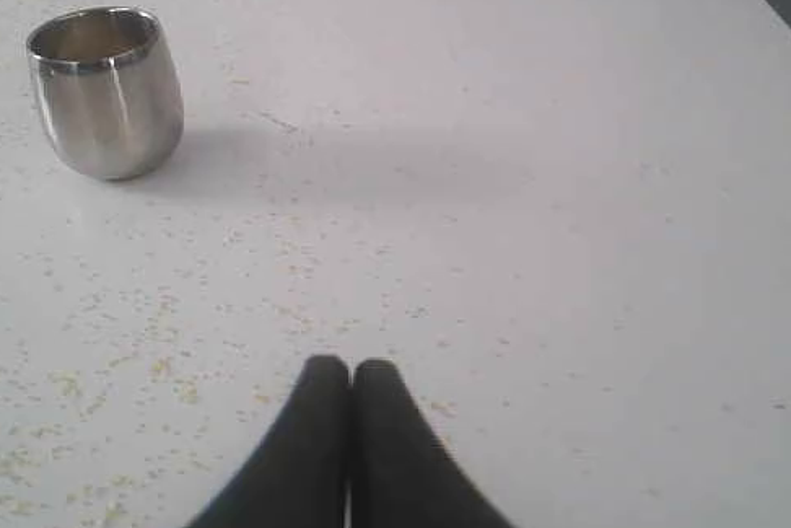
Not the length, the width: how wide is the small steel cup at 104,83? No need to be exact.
7 cm

